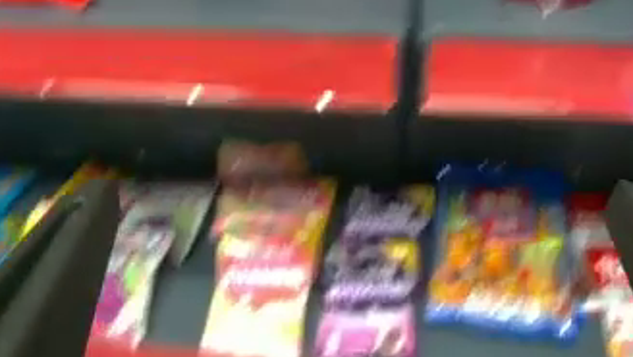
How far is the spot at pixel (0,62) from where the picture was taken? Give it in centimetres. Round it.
42 cm, roughly.

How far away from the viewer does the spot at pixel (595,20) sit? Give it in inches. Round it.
Estimated at 15 in.

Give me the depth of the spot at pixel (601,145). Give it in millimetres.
784 mm.

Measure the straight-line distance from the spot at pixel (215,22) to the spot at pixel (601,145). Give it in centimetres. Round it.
Best guess: 57 cm.

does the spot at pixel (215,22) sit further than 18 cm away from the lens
Yes.

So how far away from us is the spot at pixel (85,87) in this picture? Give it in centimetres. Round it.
41 cm.

